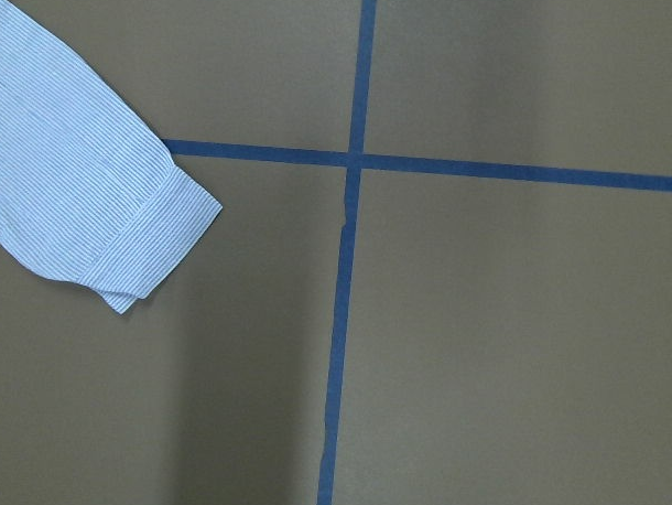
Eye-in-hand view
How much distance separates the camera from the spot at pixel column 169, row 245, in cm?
35.6 centimeters
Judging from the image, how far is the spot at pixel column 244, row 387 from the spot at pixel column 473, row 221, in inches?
7.6 inches
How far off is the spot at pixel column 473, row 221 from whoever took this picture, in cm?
34.2 centimeters
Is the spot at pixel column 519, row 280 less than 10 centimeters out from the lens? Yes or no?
No
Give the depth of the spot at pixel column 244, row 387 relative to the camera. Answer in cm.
35.2 centimeters
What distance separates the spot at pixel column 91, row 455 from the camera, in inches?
14.2 inches
